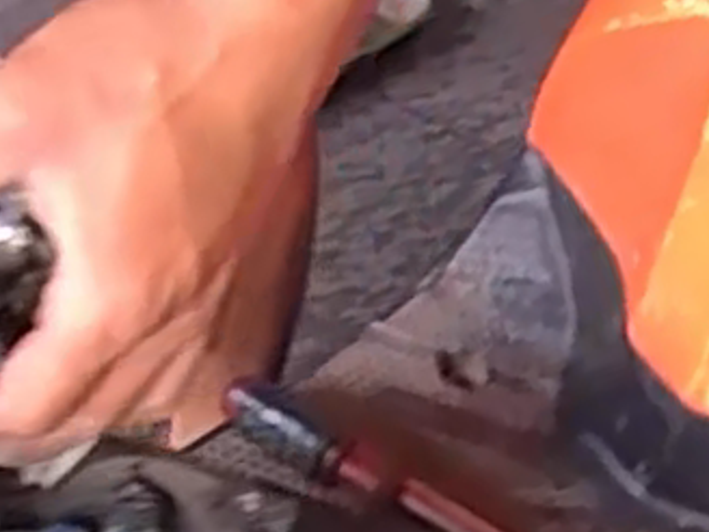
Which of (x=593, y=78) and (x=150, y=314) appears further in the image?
(x=593, y=78)

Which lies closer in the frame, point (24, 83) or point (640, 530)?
point (24, 83)

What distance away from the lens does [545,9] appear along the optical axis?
1.573 meters

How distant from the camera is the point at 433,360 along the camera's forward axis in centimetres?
82.9

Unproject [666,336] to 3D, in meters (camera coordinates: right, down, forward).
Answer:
(0.150, 0.034, 0.714)

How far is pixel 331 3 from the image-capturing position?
0.381 metres

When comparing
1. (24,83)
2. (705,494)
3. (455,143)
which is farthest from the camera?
(455,143)

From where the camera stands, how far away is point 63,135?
36.1cm

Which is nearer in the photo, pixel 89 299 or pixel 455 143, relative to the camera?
pixel 89 299

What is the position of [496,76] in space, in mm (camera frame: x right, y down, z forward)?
(145, -194, 1526)

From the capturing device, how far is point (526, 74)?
153.6 cm

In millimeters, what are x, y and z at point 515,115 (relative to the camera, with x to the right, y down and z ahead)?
(160, -149, 1477)

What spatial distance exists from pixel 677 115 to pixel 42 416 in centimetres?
48.5

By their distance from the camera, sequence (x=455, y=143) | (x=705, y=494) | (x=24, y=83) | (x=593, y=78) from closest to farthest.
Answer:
(x=24, y=83) < (x=705, y=494) < (x=593, y=78) < (x=455, y=143)

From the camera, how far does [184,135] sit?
14.54 inches

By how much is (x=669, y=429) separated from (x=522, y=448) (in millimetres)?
86

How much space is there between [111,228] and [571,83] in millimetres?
509

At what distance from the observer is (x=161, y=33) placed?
368 millimetres

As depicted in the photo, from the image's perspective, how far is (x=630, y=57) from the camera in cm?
80.7

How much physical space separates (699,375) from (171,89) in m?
0.412

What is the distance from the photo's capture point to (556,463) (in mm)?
777

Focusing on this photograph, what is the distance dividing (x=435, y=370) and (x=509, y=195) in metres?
0.130

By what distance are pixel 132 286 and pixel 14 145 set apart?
0.151 ft
